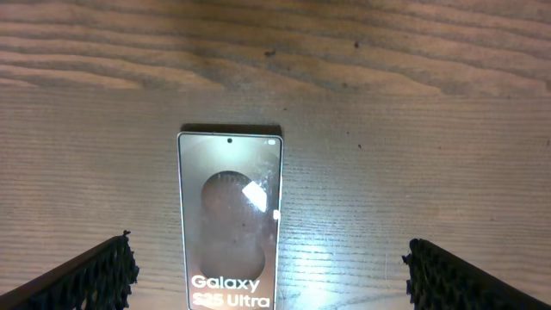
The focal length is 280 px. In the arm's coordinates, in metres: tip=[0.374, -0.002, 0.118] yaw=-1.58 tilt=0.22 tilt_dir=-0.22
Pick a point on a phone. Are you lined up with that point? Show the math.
Phone: at (230, 162)
Where the gripper would land: (269, 163)
Error right in the picture ≈ -0.029 m
Error up in the picture ≈ 0.000 m
Picture right, in the arm's axes = (cos(yaw), sin(yaw)) = (cos(-1.58), sin(-1.58)) = (-0.009, -1.000)
Picture up, in the arm's axes = (-sin(yaw), cos(yaw)) = (1.000, -0.009)
Move = error right * picture right + error up * picture up = -0.029 * (-0.009, -1.000) + 0.000 * (1.000, -0.009) = (0.000, 0.029) m
Goal = tip + move = (0.374, -0.002) + (0.000, 0.029) = (0.374, 0.027) m
Length of the move = sqrt(0.000^2 + 0.029^2) = 0.029 m
Lined up (within 0.02 m)? 0.029 >= 0.02, so no
